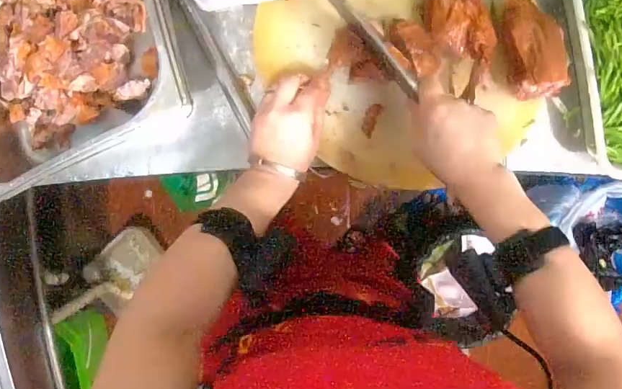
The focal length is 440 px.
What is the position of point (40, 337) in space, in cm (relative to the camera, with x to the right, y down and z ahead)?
(-53.4, 25.8, 71.3)

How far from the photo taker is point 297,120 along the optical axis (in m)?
0.436

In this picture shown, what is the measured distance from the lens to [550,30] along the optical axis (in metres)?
0.445

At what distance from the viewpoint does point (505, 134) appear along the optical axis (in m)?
0.547

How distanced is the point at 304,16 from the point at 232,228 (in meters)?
0.263

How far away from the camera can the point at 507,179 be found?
358 mm

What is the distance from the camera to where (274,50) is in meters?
0.491

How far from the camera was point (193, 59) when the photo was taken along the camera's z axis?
52.9 centimetres

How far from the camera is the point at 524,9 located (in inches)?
17.54

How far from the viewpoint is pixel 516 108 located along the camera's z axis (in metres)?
0.543

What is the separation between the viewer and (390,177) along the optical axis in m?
0.508

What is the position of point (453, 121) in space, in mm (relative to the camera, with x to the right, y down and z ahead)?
(125, -67, 377)

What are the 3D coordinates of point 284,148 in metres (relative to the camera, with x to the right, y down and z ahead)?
(-0.026, -0.045, 0.438)
